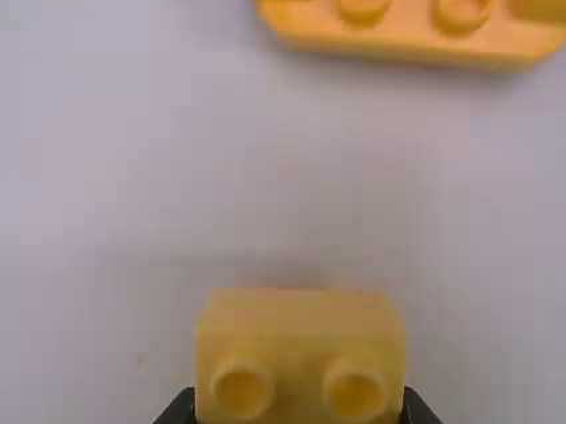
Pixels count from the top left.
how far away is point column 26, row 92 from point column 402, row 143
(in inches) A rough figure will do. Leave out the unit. 3
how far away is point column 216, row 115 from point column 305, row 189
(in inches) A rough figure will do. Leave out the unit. 1
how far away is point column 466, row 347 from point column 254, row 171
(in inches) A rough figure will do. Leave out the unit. 2
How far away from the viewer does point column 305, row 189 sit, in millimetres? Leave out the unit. 111
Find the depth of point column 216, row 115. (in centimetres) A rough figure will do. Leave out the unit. 11
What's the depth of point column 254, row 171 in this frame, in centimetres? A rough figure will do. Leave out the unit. 11
